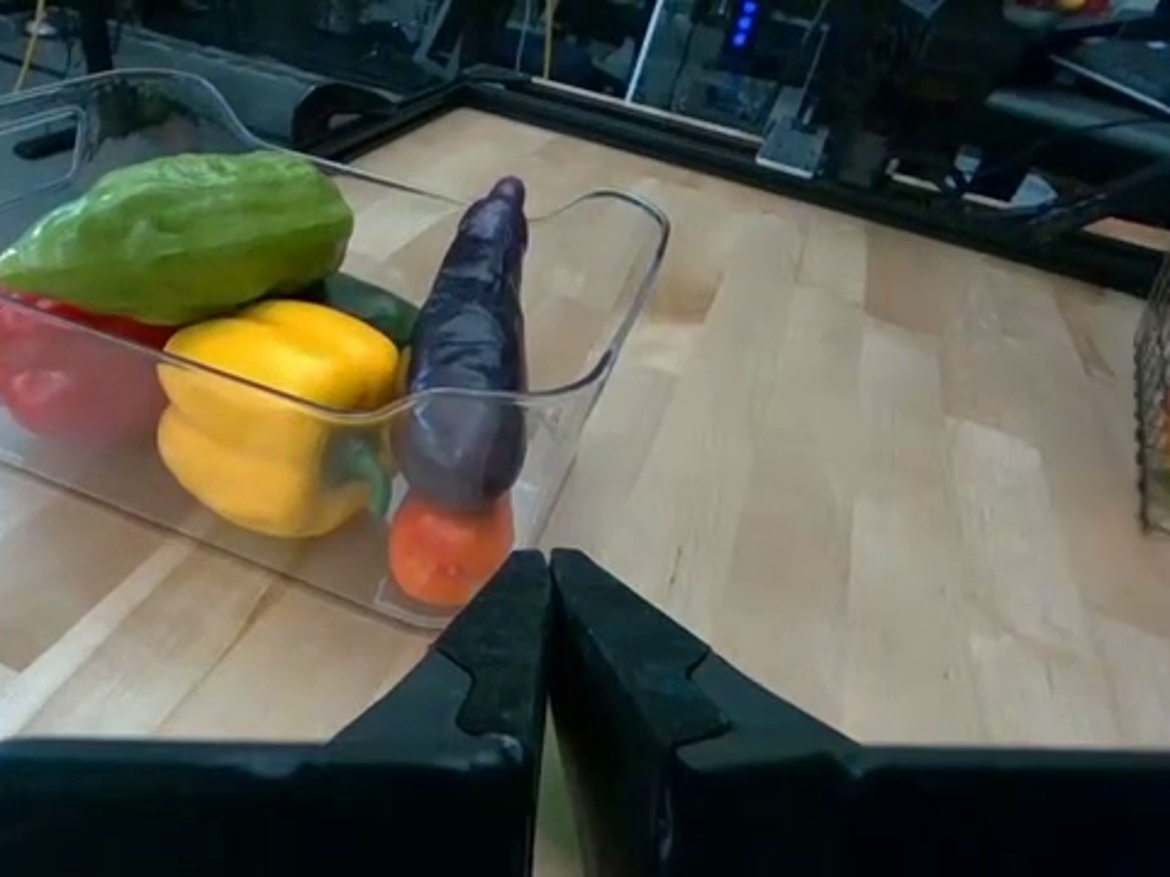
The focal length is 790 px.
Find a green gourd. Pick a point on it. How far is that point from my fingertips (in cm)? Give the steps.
Where the fingertips would meet: at (550, 584), depth ≈ 11.0 cm
Green gourd: at (196, 232), depth ≈ 23.6 cm
Ahead = object depth - fingertip depth = 23.6 - 11.0 = 12.6 cm
Right of the fingertips ≈ -9.5 cm
Down from the fingertips ≈ -8.3 cm
Straight-line distance = sqrt(ahead^2 + right^2 + down^2) = sqrt(12.6^2 + (-9.5)^2 + (-8.3)^2) = 17.8 cm
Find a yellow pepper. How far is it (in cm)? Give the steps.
Position in the image: (283, 471)
Edge pixels: (267, 531), (282, 300)
Size in pixels = sqrt((282 - 267)^2 + (531 - 300)^2) = 231 px
True size ≈ 7.7 cm
Distance from the camera = focal length * true size / size in pixels = 790 * 7.7 / 231 = 26.3 cm
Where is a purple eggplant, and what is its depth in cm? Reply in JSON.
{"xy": [457, 434], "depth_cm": 22.3}
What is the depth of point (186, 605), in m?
0.257
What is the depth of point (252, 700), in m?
0.235
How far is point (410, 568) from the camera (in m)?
0.256
